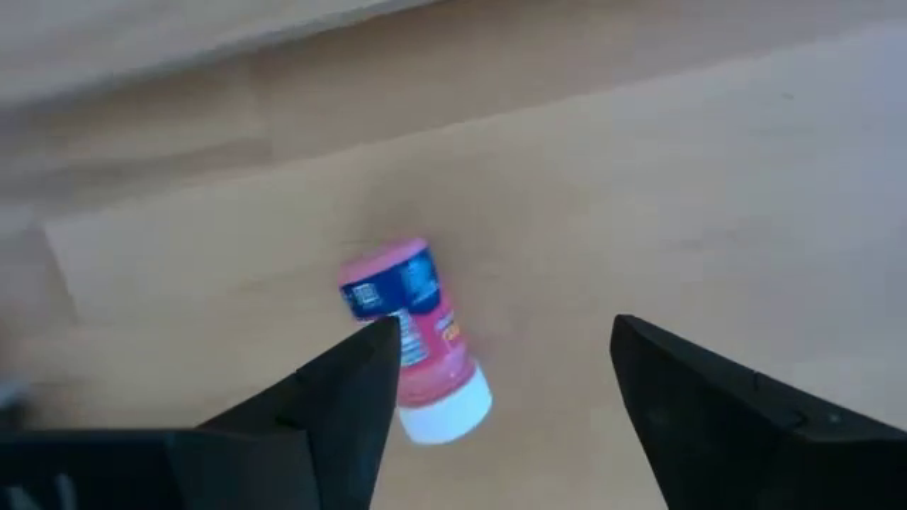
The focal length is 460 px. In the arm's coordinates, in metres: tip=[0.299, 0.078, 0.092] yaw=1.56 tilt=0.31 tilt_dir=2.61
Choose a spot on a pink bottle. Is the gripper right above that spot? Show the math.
Pink bottle: at (415, 337)
Going straight down, the gripper lands at: (447, 285)
Gap right in the image ≈ -0.016 m
Gap up in the image ≈ -0.016 m
Image right, in the arm's axes = (cos(yaw), sin(yaw)) = (cos(1.56), sin(1.56)) = (0.011, 1.000)
Image up, in the arm's axes = (-sin(yaw), cos(yaw)) = (-1.000, 0.011)
Move = gap right × image right + gap up × image up = -0.016 × (0.011, 1.000) + (-0.016) × (-1.000, 0.011) = (0.016, -0.016) m
Target = tip + move = (0.299, 0.078) + (0.016, -0.016) = (0.315, 0.062) m
Length of the move = √(0.016² + (-0.016)²) = 0.023 m
Lined up (within 0.02 m)? 0.023 ≥ 0.02, so no
